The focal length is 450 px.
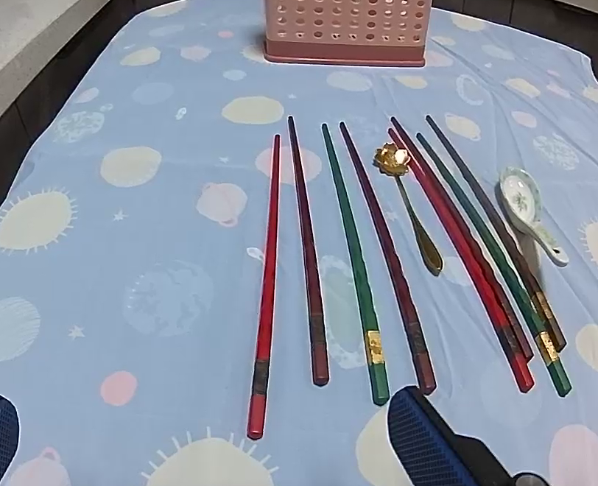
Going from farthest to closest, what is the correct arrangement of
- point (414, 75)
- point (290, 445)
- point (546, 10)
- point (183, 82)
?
1. point (546, 10)
2. point (414, 75)
3. point (183, 82)
4. point (290, 445)

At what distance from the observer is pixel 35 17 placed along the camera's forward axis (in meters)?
0.465

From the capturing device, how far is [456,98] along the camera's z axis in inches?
16.99

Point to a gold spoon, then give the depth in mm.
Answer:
(409,203), 315 mm

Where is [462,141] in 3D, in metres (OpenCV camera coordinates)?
(0.147, -0.088, 0.376)

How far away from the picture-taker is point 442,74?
0.469m

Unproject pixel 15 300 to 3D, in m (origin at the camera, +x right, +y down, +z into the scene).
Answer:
(-0.174, 0.036, 0.239)

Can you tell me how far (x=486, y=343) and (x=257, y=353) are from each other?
13.0 centimetres

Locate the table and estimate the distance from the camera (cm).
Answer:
(81,196), 30.6 cm

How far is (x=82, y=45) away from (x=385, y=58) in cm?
39.9

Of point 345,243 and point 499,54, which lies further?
point 499,54

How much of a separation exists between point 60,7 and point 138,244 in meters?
0.434

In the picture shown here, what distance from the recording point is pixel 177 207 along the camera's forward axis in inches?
11.80

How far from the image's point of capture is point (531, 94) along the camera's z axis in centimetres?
46.3

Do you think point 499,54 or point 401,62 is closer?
point 401,62

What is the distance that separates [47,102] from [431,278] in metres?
0.467

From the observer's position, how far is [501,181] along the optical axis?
330 millimetres

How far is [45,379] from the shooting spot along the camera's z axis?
0.205 metres

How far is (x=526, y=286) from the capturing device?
0.269m
